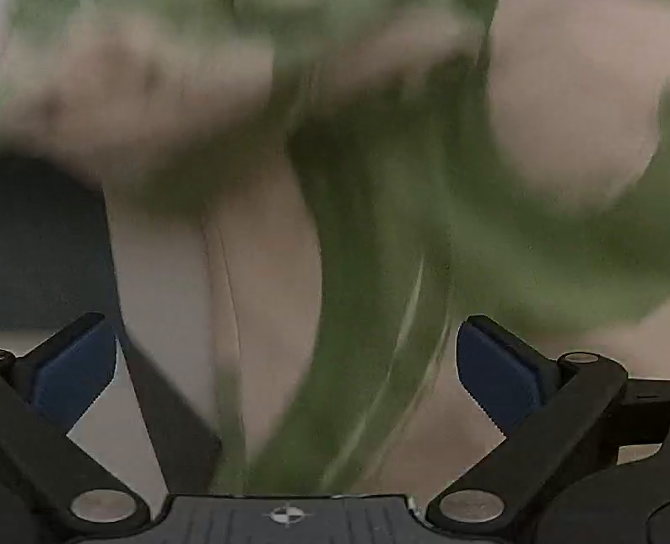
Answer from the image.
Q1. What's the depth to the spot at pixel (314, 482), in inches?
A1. Depth: 6.9 in.

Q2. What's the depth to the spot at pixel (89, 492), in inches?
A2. Depth: 2.5 in.

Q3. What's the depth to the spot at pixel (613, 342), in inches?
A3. Depth: 7.0 in.

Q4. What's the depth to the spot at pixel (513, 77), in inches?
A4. Depth: 8.0 in.

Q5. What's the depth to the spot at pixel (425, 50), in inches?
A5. Depth: 7.9 in.

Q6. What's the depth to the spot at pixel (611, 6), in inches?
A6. Depth: 8.3 in.

